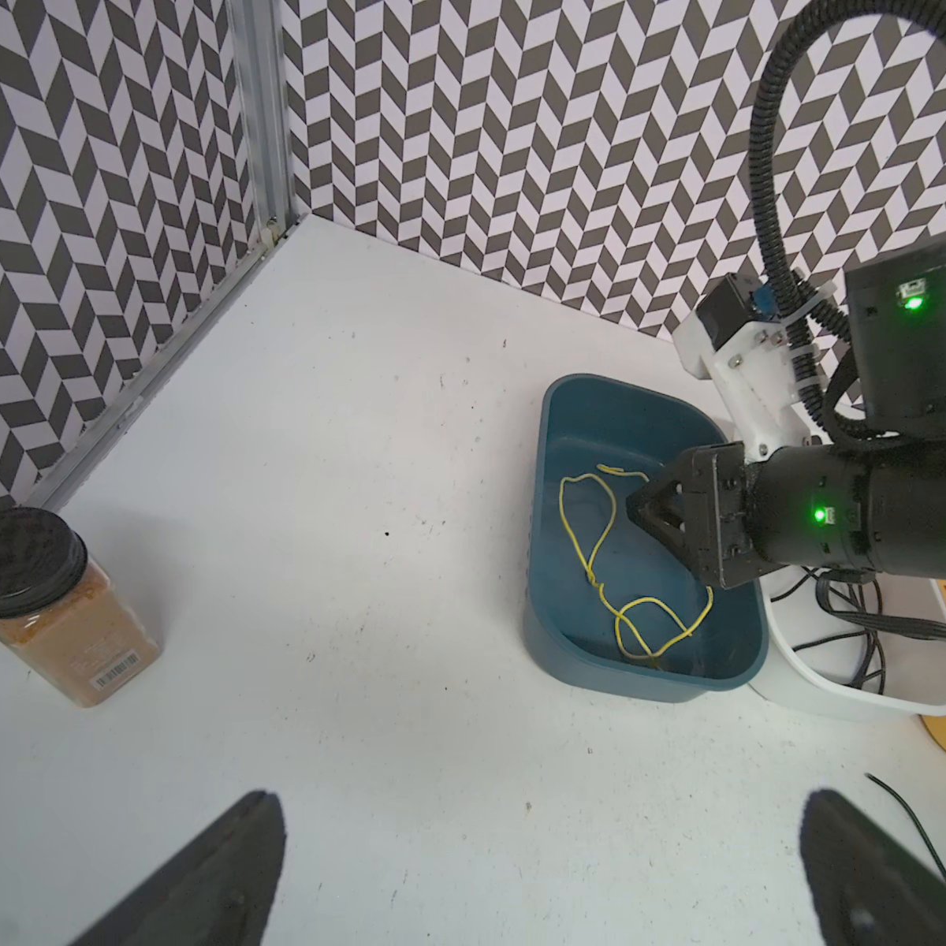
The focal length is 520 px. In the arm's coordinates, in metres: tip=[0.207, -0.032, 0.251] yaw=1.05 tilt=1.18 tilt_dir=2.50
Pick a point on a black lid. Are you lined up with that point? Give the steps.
Black lid: at (16, 556)
Where the gripper would land if it went straight down: (387, 932)
Gap right in the image ≈ -0.182 m
Gap up in the image ≈ 0.111 m
Image right, in the arm's axes = (cos(yaw), sin(yaw)) = (cos(1.05), sin(1.05)) = (0.498, 0.867)
Image up, in the arm's axes = (-sin(yaw), cos(yaw)) = (-0.867, 0.498)
Move = gap right · image right + gap up · image up = -0.182 · (0.498, 0.867) + 0.111 · (-0.867, 0.498) = (-0.187, -0.103) m
Goal = tip + move = (0.207, -0.032) + (-0.187, -0.103) = (0.020, -0.135) m
Length of the move = √((-0.187)² + (-0.103)²) = 0.213 m
Lined up (within 0.02 m)? 0.213 ≥ 0.02, so no
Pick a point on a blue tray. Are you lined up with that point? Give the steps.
Blue tray: at (605, 422)
Where the gripper would land if it went straight down: (387, 932)
Gap right in the image ≈ 0.143 m
Gap up in the image ≈ 0.356 m
Image right, in the arm's axes = (cos(yaw), sin(yaw)) = (cos(1.05), sin(1.05)) = (0.498, 0.867)
Image up, in the arm's axes = (-sin(yaw), cos(yaw)) = (-0.867, 0.498)
Move = gap right · image right + gap up · image up = 0.143 · (0.498, 0.867) + 0.356 · (-0.867, 0.498) = (-0.237, 0.301) m
Goal = tip + move = (0.207, -0.032) + (-0.237, 0.301) = (-0.030, 0.269) m
Length of the move = √((-0.237)² + 0.301²) = 0.383 m
Lined up (within 0.02 m)? 0.383 ≥ 0.02, so no
